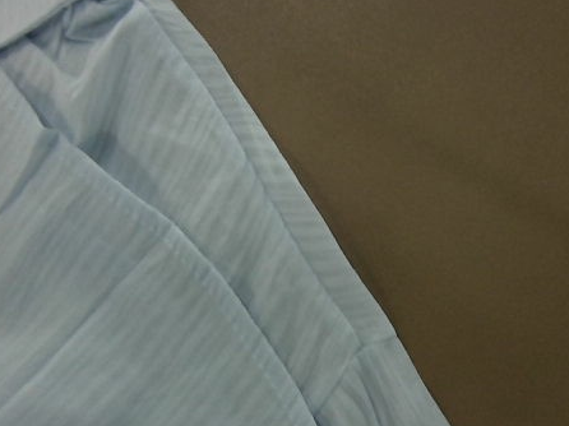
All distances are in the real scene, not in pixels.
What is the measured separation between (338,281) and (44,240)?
0.107m

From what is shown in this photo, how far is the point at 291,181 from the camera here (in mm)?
197

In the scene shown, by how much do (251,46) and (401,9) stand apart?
53mm

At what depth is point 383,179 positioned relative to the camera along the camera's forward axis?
0.189 metres

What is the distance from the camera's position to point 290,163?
19.9 cm

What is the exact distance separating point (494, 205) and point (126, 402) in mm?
136

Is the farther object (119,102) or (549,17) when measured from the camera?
(119,102)

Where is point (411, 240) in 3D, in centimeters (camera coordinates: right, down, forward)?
(4.0, 0.9, 18.5)

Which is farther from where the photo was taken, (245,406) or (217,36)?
(217,36)

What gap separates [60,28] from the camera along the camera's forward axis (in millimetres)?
228

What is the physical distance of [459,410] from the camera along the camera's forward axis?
17.6 centimetres

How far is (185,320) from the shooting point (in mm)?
200

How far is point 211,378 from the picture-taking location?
0.642 ft

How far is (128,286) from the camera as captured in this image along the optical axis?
20.7cm

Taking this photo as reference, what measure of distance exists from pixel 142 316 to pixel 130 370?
0.018 m

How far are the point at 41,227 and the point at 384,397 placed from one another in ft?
0.436

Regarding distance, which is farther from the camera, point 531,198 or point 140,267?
point 140,267

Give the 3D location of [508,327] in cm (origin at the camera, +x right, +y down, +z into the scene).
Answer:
(6.8, 3.5, 17.4)

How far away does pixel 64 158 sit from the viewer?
0.218 meters

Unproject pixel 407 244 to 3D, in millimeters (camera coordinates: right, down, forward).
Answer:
(39, 10, 185)
